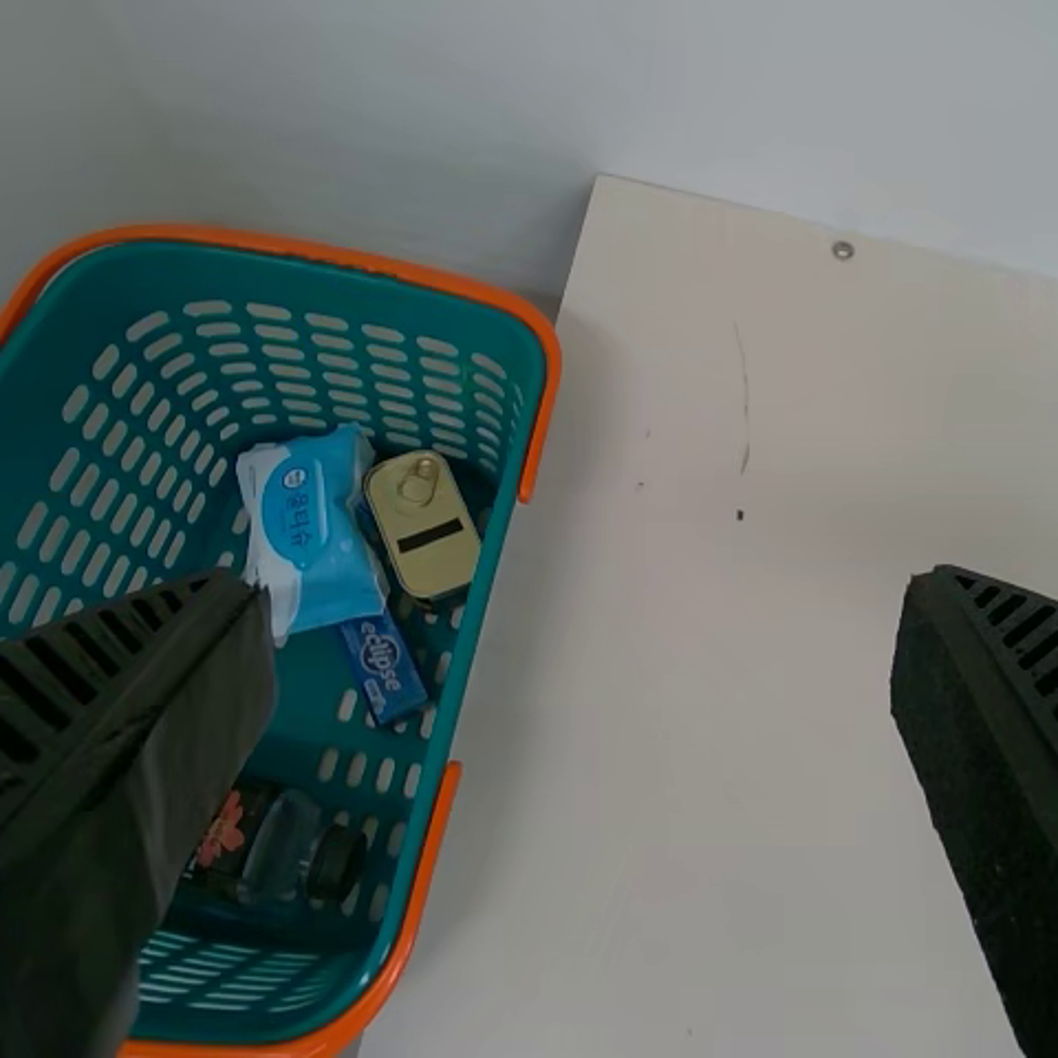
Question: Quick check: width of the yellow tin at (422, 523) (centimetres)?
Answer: 6cm

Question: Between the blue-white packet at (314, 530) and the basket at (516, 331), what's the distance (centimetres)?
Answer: 19cm

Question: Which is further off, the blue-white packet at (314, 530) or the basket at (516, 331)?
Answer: The blue-white packet

